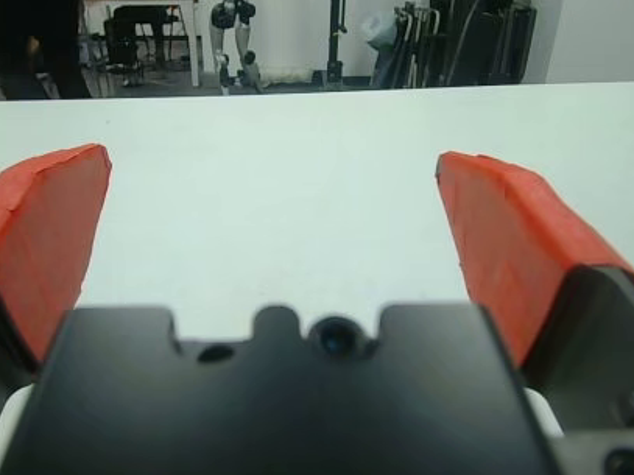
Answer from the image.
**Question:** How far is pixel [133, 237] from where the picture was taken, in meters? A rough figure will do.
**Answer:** I'd estimate 0.31 m.

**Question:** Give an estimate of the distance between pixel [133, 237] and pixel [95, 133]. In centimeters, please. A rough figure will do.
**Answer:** 24 cm

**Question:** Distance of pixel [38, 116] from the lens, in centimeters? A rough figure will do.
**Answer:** It's roughly 53 cm from the lens.

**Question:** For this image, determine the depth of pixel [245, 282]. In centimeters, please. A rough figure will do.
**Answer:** I'd say 28 cm.

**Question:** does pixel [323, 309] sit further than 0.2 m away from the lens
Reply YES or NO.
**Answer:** YES.

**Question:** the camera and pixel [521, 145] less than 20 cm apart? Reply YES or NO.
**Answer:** NO.

